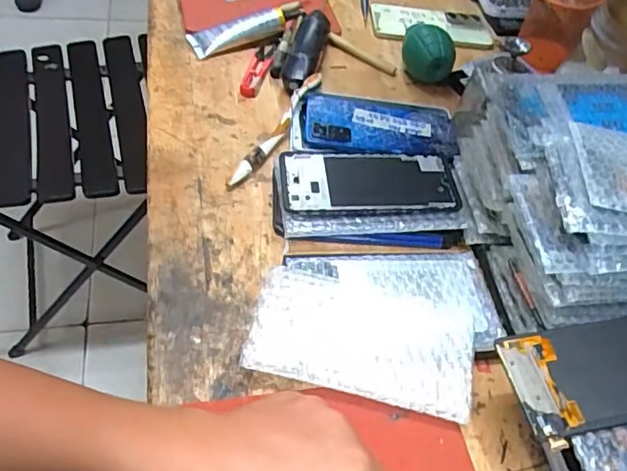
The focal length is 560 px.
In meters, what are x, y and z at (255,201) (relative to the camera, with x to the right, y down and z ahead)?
(-0.053, -0.032, 0.509)

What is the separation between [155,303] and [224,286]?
0.055 metres

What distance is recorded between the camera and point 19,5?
1.590 meters

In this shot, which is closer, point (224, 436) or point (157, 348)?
point (224, 436)

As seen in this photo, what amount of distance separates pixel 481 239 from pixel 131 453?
339 millimetres

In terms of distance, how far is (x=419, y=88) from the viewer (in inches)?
26.16

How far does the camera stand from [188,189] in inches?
19.92

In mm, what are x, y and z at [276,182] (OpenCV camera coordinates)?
(-34, -48, 507)

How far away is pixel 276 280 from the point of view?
0.438 meters

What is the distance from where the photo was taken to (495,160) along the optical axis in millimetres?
491

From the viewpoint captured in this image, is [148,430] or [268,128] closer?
[148,430]

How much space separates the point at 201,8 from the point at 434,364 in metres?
0.646

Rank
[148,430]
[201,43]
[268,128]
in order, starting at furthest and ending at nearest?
[201,43] → [268,128] → [148,430]

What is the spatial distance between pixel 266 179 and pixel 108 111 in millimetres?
536

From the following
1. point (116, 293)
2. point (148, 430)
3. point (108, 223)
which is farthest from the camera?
point (108, 223)

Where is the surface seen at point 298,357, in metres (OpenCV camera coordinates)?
(-0.011, 0.087, 0.396)

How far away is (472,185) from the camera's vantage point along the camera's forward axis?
51.3 centimetres

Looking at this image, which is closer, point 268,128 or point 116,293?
point 268,128

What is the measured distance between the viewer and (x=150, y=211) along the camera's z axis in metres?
0.487

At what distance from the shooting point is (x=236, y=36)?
0.645 meters

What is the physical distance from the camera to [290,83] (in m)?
0.598

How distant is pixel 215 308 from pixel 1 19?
4.950ft

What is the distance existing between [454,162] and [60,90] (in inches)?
27.67
